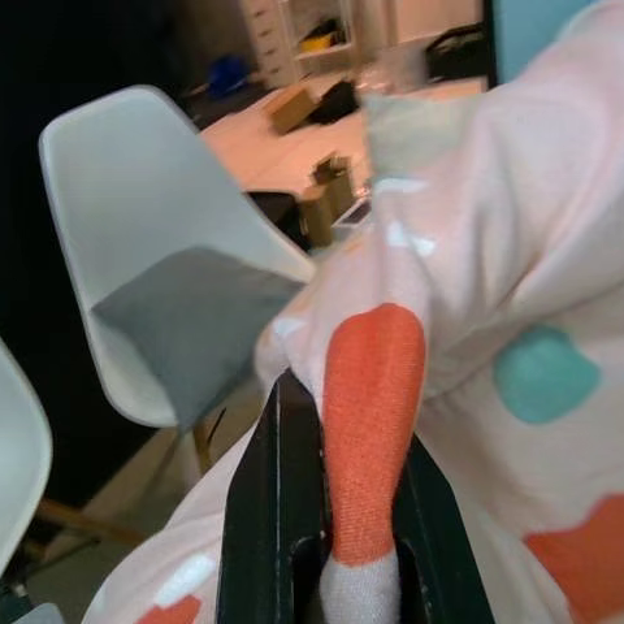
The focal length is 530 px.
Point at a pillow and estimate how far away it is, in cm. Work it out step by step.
Position in the image: (193, 312)
Edges: (149, 362), (269, 272)
Apparent span = sqrt((269 - 149)^2 + (362 - 272)^2) = 150 px
True span: about 26.0 cm
Distance from the camera = focal length * true span / apparent span = 530 * 26.0 / 150 = 91.9 cm
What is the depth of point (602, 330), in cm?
12.2
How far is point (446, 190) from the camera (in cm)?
11.3
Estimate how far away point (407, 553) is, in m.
0.064
